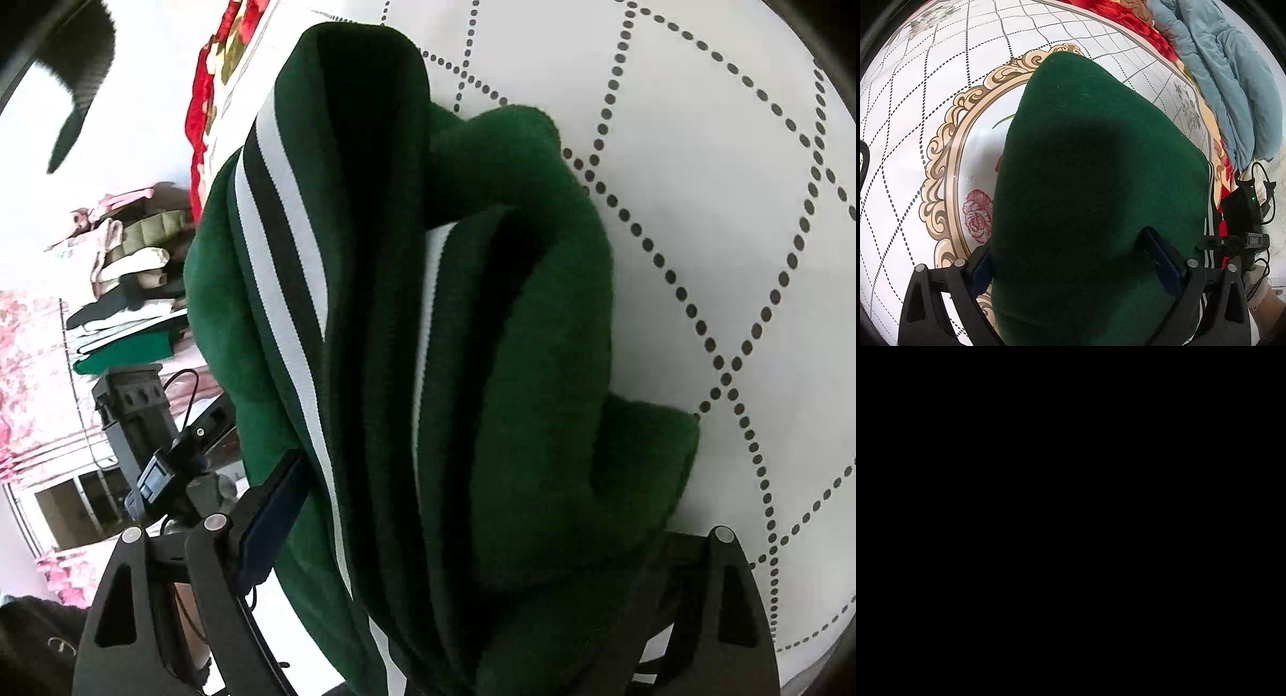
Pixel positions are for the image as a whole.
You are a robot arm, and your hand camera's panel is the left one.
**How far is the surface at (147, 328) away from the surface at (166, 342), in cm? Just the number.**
12.0

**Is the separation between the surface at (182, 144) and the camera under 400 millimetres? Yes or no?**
No.

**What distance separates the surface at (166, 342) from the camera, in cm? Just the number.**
118.5

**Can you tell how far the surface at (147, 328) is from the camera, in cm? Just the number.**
111.4

